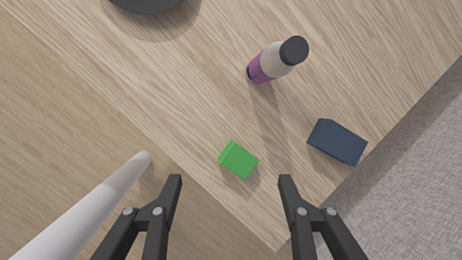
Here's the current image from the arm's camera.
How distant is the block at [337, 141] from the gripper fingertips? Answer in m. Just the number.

0.305

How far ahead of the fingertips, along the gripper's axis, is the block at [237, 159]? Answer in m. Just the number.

0.161

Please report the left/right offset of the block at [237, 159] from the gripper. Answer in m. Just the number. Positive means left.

-0.012

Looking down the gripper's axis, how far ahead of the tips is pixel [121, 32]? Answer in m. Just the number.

0.251

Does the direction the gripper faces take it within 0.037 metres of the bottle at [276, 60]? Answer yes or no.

No

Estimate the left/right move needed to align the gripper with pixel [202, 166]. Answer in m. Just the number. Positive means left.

0.051

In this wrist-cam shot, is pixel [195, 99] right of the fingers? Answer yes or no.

No

